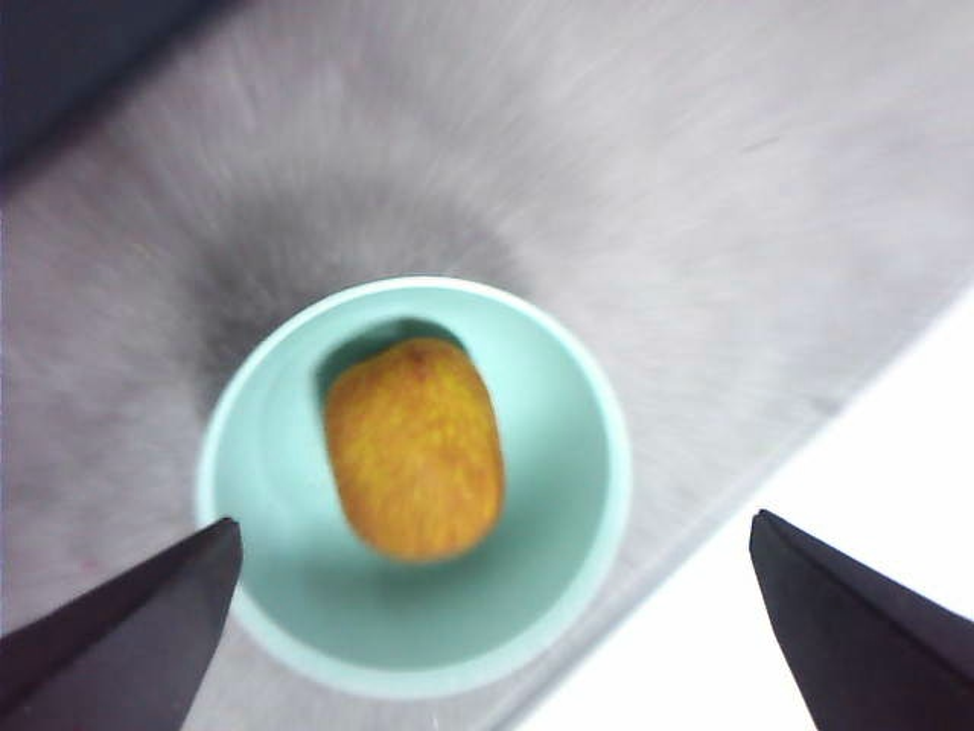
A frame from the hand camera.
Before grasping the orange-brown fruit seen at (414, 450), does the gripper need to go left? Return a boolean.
True
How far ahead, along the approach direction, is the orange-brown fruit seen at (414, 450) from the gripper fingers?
It's 7.8 cm.
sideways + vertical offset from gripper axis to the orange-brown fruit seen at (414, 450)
Go 2.6 cm left and 2.4 cm down.
